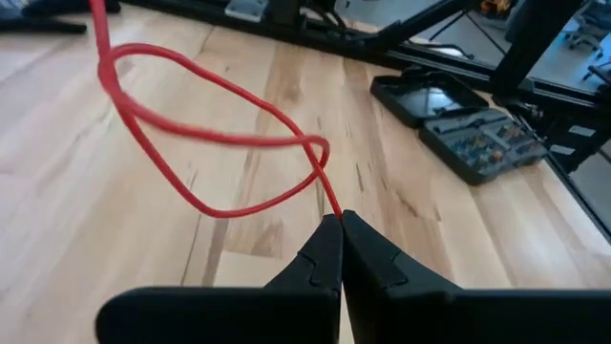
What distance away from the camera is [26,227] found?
186 millimetres

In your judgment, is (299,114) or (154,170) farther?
(299,114)

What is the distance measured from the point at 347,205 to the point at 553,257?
192mm

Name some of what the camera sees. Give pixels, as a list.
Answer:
- thin red cord (206, 134)

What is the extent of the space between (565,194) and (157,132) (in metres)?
0.44

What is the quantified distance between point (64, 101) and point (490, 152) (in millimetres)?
422

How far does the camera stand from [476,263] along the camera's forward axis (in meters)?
0.25

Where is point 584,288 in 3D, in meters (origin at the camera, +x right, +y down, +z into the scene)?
(0.239, 0.097, 0.264)

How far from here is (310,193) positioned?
0.26 metres

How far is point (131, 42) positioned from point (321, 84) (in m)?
0.23

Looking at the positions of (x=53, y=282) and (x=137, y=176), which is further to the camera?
(x=137, y=176)

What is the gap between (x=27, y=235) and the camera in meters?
0.18

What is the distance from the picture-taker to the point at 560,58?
11.563 ft

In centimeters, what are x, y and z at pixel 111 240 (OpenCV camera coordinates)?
(-12.4, 4.1, 19.3)

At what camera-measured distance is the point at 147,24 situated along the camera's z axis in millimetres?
403

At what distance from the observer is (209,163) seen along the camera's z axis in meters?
0.26

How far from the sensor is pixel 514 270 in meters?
0.25

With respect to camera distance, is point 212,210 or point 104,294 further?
point 212,210
